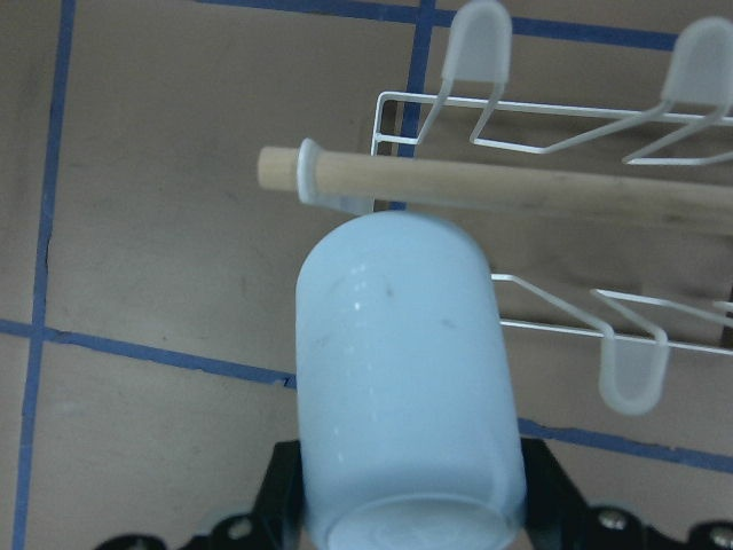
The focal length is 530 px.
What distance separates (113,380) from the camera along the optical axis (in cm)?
36.8

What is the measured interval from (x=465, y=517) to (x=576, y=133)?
0.256 metres

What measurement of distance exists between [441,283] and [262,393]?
0.235 m

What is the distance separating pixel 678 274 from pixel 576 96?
0.120 meters

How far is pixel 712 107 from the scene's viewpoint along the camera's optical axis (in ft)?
0.981

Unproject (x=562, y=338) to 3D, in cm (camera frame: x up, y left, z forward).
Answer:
(-3.9, -11.8, 32.4)

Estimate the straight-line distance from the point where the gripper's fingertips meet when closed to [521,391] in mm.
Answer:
189

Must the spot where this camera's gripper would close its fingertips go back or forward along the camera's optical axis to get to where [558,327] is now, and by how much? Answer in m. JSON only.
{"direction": "forward", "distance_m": 0.160}

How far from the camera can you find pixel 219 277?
1.156 ft

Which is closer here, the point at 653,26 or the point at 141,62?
the point at 653,26

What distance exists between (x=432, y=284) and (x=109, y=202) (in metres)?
0.290

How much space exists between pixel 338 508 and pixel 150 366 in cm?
28.0

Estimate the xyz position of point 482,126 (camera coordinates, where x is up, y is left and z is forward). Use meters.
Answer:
(0.089, -0.068, 0.321)

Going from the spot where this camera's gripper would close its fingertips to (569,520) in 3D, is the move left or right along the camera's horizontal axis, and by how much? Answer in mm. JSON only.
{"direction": "right", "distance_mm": 31}

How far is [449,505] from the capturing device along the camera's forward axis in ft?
0.391

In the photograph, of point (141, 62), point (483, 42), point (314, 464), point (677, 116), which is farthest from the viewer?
point (141, 62)

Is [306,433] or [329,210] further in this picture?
[329,210]

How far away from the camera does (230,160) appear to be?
0.346m

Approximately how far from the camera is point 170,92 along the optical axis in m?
0.348

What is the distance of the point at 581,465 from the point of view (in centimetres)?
32.8

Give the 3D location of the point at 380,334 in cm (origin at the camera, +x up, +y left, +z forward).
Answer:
(-1.5, -0.3, 13.9)

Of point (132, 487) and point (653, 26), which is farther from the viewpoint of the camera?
point (132, 487)

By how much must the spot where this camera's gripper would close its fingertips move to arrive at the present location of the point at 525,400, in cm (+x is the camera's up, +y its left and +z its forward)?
(-2.0, -8.5, 16.9)

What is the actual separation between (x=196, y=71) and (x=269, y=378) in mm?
206

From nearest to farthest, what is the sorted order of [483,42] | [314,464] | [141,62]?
[314,464] → [483,42] → [141,62]

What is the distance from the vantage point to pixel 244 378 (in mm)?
354

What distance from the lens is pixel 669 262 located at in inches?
12.26
